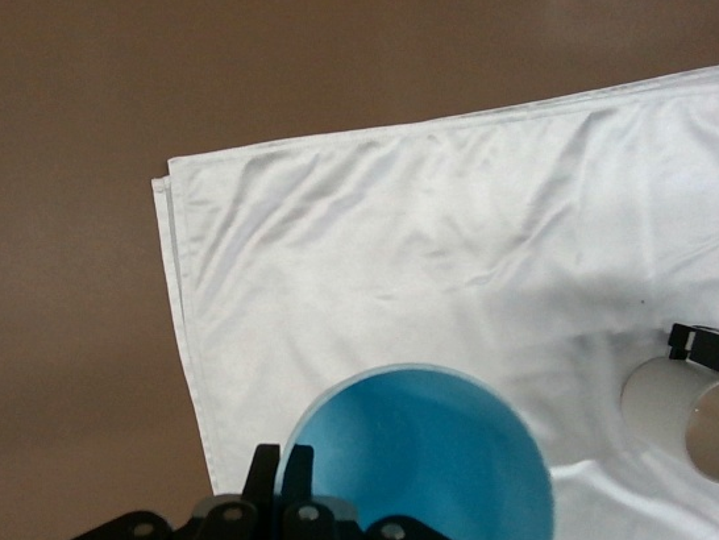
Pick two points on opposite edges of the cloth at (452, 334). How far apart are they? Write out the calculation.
Real size ≈ 47.2 cm
Edges: (177, 334), (665, 334)
Size in the image = 665 - 177 = 488 px
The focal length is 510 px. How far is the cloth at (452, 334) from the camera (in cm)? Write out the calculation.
Depth = focal length × real size / size in the image = 510 × 47.2 / 488 = 49.3 cm
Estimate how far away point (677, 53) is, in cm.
47.2
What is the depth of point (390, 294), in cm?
47.9
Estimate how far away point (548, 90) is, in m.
0.47
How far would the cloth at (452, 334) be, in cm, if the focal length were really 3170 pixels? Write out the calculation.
Depth = focal length × real size / size in the image = 3170 × 47.2 / 488 = 306.6 cm
